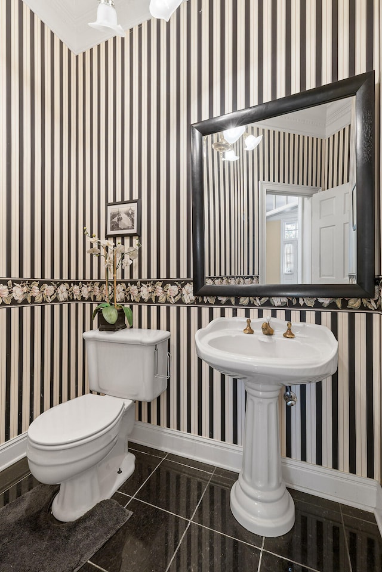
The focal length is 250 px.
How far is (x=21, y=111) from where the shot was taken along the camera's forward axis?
160 centimetres

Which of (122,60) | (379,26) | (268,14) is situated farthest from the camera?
(122,60)

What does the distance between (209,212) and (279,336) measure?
83cm

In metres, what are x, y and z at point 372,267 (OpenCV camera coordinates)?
(0.85, -0.09, 1.19)

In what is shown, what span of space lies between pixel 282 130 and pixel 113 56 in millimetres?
1434

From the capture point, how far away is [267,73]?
140 cm

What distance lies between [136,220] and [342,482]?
6.26ft

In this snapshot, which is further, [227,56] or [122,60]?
[122,60]

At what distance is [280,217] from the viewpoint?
54.7 inches

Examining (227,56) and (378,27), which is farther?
(227,56)

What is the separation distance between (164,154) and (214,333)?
1.21 metres

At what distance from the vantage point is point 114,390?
155cm

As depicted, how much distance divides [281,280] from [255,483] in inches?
39.0

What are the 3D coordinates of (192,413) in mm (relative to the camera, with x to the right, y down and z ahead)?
(9, 813, 1605)

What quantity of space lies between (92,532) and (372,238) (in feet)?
5.93

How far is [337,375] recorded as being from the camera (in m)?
1.31

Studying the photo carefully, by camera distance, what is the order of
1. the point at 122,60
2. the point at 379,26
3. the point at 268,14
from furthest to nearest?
the point at 122,60 → the point at 268,14 → the point at 379,26

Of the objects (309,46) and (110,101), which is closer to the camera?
(309,46)

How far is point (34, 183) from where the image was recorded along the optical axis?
1.70 m

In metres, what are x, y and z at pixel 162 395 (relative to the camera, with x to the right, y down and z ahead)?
(-0.19, 0.73, 1.69)

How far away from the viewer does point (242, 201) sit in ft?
4.83

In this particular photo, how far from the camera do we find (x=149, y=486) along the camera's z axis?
53.4 inches

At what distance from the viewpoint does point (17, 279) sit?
1.59m
